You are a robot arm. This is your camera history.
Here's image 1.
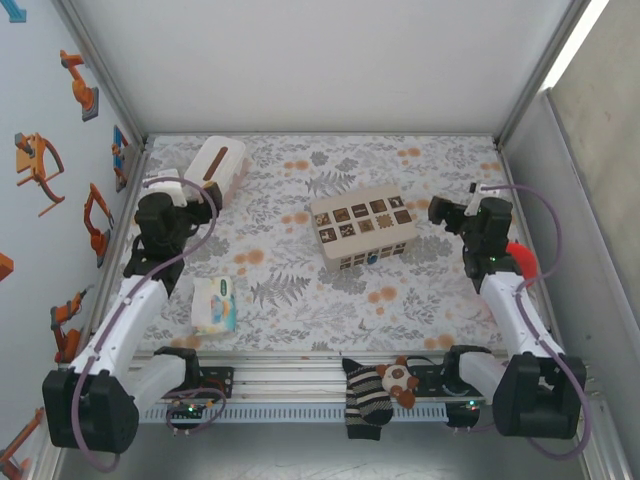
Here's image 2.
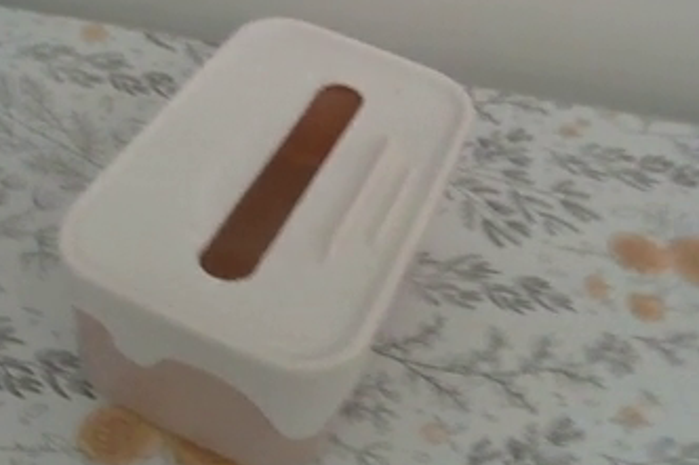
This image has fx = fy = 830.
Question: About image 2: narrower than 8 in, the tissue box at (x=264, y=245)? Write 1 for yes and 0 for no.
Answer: 1

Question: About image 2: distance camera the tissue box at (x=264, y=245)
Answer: Somewhere near 12.8 in.

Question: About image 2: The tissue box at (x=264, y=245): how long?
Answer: About 8.0 in.

